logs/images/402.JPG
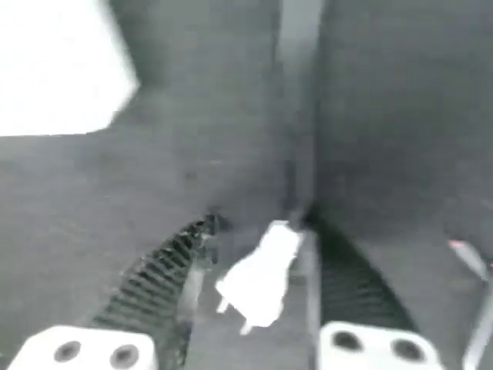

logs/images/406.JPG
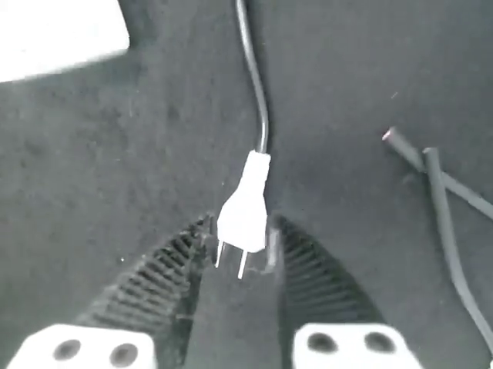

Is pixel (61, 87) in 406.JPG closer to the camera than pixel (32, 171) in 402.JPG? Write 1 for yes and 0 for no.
0
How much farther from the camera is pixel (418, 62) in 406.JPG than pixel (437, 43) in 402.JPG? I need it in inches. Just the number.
2.5
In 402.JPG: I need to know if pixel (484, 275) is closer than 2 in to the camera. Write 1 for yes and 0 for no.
0
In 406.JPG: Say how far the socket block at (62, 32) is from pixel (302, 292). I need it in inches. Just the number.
4.9
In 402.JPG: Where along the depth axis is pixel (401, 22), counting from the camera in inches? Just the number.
2.7
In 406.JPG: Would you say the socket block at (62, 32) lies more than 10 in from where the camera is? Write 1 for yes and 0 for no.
0
